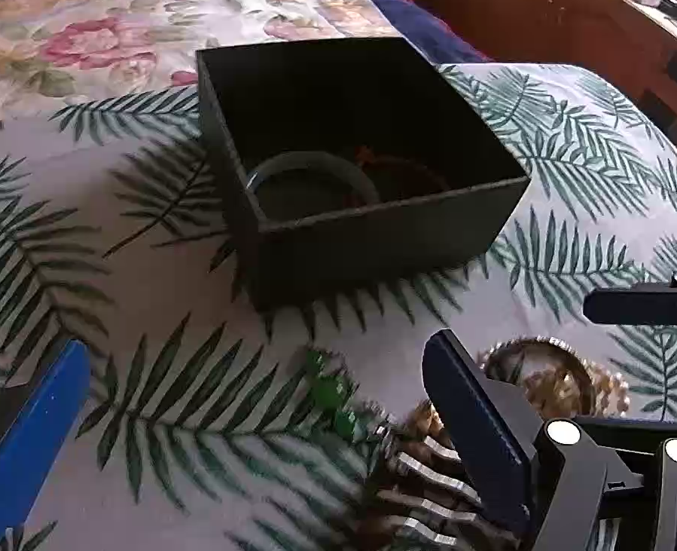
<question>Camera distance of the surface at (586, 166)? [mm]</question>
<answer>I'd say 312 mm.</answer>
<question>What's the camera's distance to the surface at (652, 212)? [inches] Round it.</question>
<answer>Approximately 12 in.</answer>
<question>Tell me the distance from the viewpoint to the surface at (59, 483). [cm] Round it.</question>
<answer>Roughly 14 cm.</answer>
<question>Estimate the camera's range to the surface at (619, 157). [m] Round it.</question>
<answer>Looks like 0.33 m.</answer>
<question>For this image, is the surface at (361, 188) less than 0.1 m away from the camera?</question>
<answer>no</answer>
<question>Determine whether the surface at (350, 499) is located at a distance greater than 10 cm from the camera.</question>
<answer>yes</answer>
